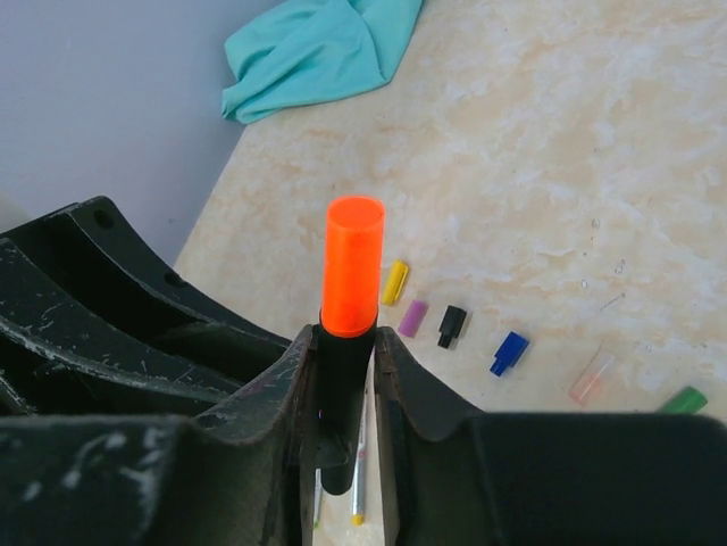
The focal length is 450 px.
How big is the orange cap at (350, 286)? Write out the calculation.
Physical size ≈ 3.9 cm
Opposite edges: (347, 337), (357, 195)
Apparent size = √((357 − 347)² + (337 − 195)²) = 142 px
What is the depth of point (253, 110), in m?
0.597
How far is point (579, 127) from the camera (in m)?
0.356
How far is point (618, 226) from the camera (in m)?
0.316
